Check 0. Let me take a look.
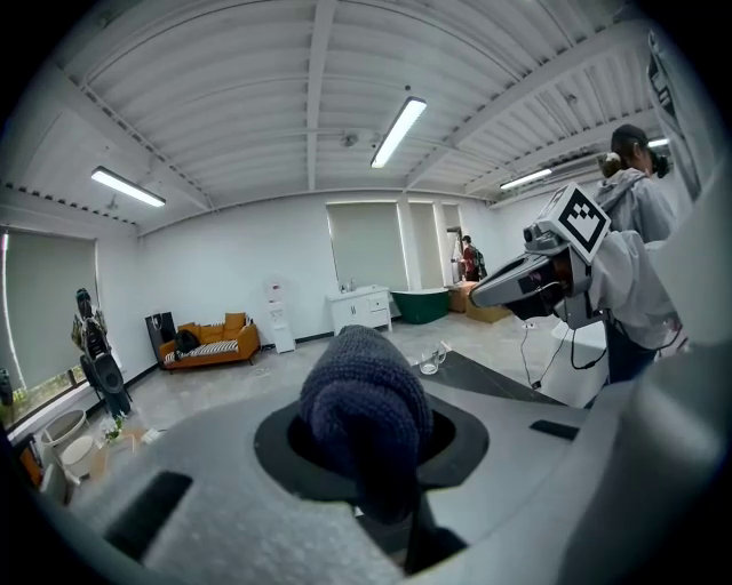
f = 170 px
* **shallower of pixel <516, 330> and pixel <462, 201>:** Pixel <516, 330>.
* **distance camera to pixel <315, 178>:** 2.41 m.
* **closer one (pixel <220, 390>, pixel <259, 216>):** Pixel <220, 390>.
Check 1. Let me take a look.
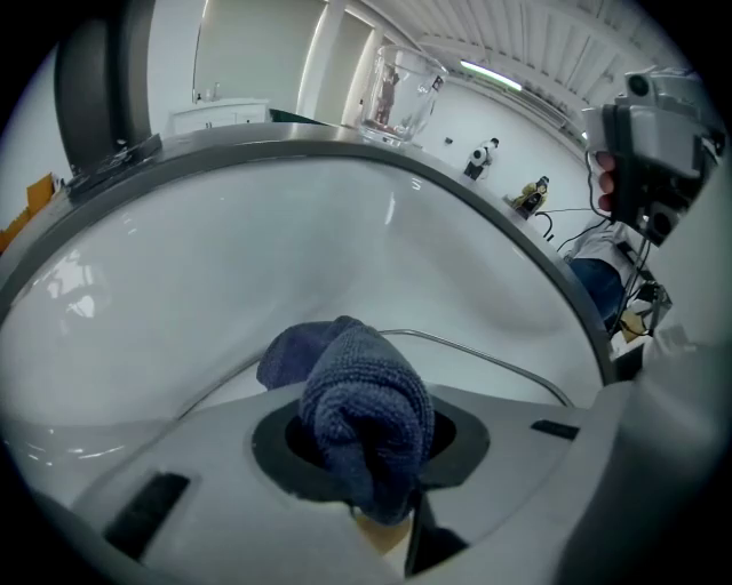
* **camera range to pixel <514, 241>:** 0.13 m.
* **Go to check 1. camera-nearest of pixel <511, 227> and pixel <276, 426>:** Pixel <276, 426>.
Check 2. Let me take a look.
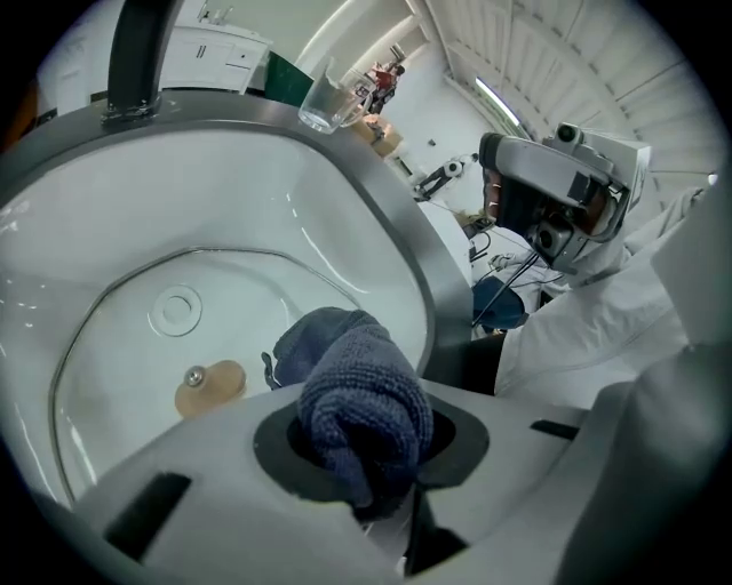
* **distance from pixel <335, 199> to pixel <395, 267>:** 0.12 m.
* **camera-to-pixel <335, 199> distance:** 0.22 m.
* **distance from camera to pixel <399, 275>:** 0.23 m.
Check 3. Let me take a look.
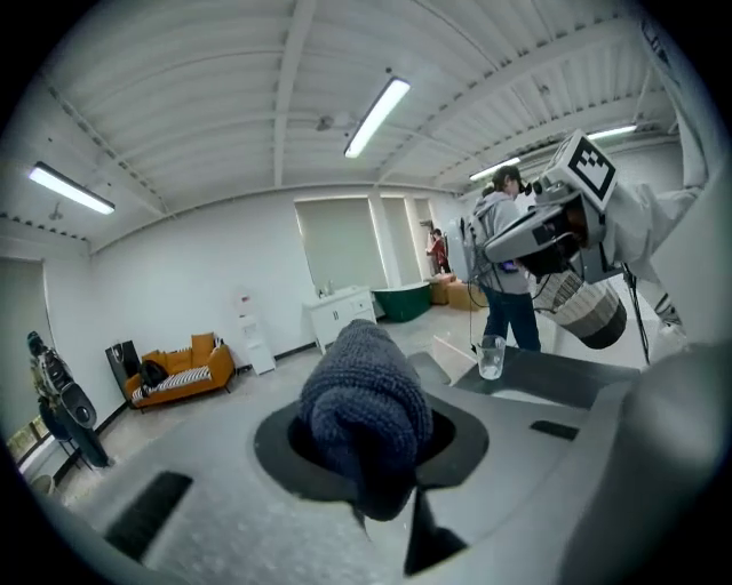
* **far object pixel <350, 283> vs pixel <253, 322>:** Pixel <350, 283>.
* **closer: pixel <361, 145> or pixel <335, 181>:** Pixel <361, 145>.
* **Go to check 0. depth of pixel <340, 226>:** 3.19 m.
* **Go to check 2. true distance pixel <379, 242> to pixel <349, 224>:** 0.05 m.
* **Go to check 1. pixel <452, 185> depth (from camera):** 0.13 m.
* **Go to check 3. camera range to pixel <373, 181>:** 3.02 m.
